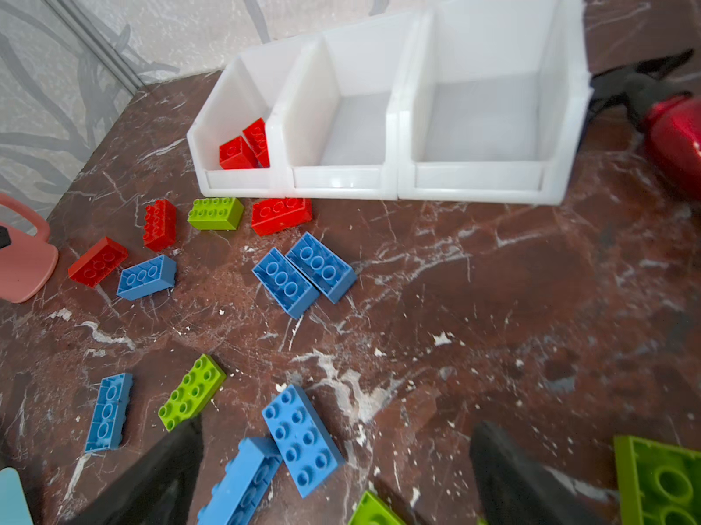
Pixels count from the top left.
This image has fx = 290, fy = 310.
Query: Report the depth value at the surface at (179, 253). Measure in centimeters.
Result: The surface at (179, 253) sits about 36.4cm away.
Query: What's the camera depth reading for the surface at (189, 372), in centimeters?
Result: It's roughly 27.2cm from the lens.
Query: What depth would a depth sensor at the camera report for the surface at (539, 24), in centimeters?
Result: The camera is 28.3cm from the surface at (539, 24).
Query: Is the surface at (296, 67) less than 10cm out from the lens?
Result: no
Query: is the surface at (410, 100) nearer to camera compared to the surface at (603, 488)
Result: no
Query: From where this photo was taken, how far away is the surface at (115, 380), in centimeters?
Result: The depth is 29.6cm.
